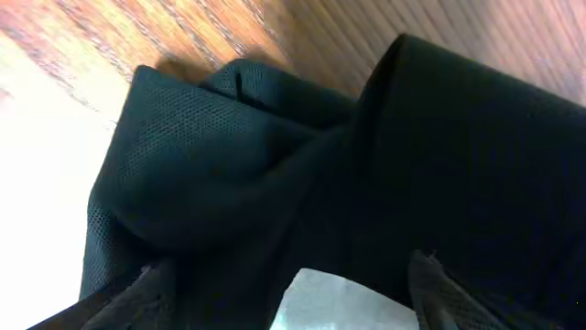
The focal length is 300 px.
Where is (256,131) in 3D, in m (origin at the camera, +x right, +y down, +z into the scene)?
(-0.011, -0.011, 0.098)

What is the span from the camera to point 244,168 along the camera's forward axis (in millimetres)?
98

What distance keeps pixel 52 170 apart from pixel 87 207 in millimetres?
18

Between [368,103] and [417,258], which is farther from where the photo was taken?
[368,103]

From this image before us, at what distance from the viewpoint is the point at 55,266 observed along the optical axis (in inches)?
3.77

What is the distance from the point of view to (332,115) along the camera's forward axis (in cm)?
10.9

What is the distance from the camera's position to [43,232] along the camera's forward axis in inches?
3.68

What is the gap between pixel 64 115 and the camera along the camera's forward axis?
0.09 m

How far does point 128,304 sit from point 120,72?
69 millimetres

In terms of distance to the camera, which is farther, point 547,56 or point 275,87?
point 547,56

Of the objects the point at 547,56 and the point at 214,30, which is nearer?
the point at 214,30

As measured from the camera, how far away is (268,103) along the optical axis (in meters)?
0.10

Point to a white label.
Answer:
[340, 302]

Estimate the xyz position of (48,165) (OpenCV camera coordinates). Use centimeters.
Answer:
(-7.5, 0.1, 9.1)

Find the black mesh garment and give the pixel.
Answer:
[229,165]

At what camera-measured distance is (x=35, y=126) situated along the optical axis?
0.292 ft

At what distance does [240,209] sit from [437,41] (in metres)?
0.11

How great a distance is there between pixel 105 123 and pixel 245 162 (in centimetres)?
4.7

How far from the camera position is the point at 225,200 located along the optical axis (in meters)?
0.10
